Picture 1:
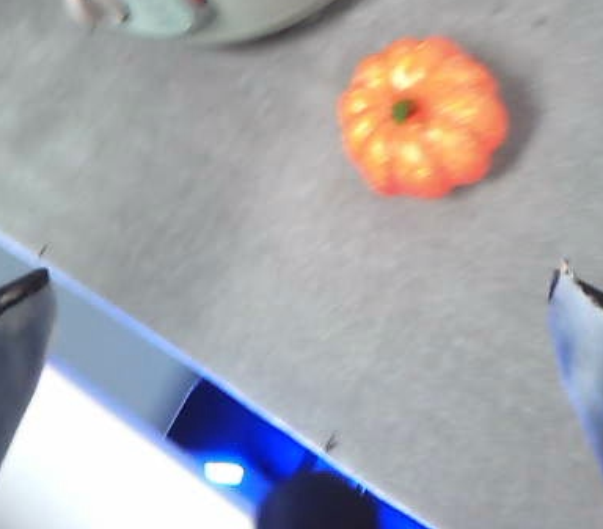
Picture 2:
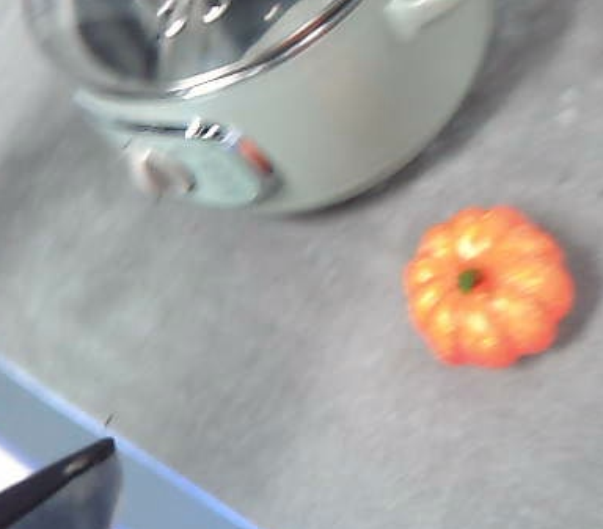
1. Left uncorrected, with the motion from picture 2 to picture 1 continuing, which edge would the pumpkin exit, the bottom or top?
top
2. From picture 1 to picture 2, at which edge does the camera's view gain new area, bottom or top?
top
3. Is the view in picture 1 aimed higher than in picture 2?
no
